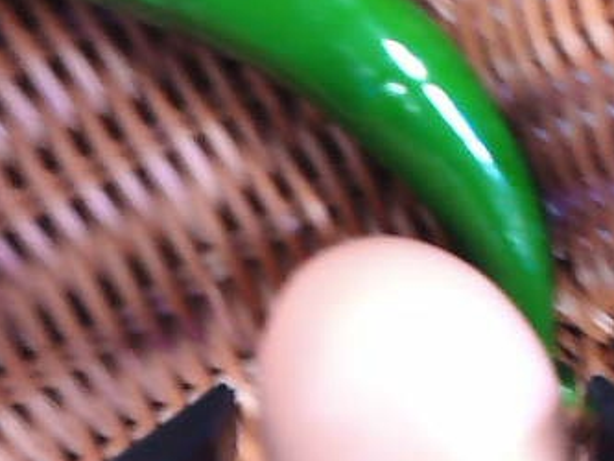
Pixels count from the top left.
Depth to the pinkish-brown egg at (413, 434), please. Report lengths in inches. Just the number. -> 4.3
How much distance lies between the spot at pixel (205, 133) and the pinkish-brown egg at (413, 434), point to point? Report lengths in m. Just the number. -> 0.060
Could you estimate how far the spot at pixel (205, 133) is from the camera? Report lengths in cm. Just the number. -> 14.0
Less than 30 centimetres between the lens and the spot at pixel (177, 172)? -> yes
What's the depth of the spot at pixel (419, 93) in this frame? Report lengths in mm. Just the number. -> 115
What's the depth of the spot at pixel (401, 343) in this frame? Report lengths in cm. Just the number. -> 11.2
